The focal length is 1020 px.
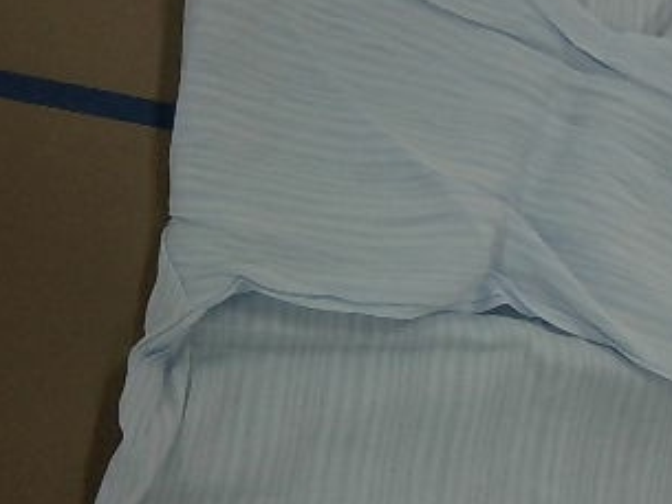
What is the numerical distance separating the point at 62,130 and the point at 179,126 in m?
0.04

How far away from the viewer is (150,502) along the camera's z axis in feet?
1.08

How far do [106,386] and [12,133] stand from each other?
0.09m

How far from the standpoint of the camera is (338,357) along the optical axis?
1.159 ft

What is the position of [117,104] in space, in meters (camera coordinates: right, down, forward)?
(-0.076, -0.052, 0.365)

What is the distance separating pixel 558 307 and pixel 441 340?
0.05m

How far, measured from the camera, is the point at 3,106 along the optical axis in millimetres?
359

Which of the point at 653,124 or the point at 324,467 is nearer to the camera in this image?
the point at 324,467

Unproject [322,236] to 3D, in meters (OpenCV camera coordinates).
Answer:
(-0.004, -0.005, 0.359)

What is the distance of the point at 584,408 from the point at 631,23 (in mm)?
160

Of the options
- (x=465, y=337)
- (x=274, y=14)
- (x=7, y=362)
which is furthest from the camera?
(x=274, y=14)

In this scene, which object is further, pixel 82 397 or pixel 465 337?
pixel 465 337

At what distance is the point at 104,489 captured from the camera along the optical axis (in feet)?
1.07

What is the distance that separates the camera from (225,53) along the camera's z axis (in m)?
0.38

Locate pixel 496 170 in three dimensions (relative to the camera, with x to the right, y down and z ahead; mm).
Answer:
(60, -30, 379)

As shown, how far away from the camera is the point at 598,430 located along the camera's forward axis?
1.178ft

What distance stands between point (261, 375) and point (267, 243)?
0.04m

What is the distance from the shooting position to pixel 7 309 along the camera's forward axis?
341 millimetres

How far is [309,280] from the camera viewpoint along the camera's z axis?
1.153 ft

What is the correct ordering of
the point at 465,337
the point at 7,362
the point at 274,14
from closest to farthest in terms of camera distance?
the point at 7,362 < the point at 465,337 < the point at 274,14

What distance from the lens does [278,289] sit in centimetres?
34.8

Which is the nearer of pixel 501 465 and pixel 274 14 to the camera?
pixel 501 465

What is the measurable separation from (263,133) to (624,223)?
139mm
